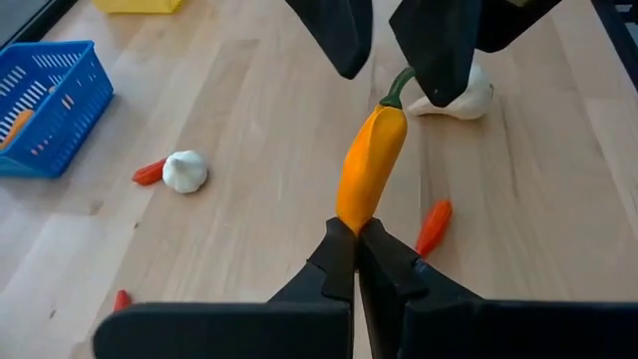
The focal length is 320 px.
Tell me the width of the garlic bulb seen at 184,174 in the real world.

The true width of the garlic bulb seen at 184,174 is 3.5 cm.

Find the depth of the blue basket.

Measured from the camera, the blue basket is 36.8 cm away.

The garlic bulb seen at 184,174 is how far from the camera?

Looking through the camera, the garlic bulb seen at 184,174 is about 27.1 cm away.

